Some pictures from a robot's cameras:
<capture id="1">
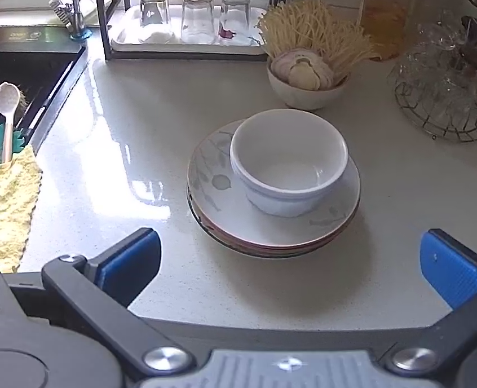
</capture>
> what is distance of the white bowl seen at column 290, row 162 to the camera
Roughly 49.5 centimetres
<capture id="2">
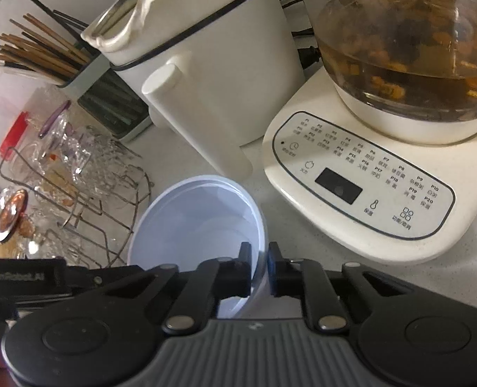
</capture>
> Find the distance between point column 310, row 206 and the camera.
Roughly 16.0 centimetres
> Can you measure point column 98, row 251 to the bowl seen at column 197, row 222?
Roughly 15.6 centimetres
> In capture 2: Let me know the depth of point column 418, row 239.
Roughly 11.9 centimetres
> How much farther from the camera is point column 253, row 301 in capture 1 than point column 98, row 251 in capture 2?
15.6 centimetres
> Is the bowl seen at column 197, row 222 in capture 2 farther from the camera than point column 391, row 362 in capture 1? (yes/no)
Yes
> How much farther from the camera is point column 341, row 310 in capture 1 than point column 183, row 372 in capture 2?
36.8 centimetres
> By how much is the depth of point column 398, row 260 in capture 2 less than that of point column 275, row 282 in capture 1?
30.8 centimetres
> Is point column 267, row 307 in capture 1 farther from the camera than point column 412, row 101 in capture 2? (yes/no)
Yes
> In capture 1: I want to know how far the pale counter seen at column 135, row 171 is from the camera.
Roughly 51.7 centimetres
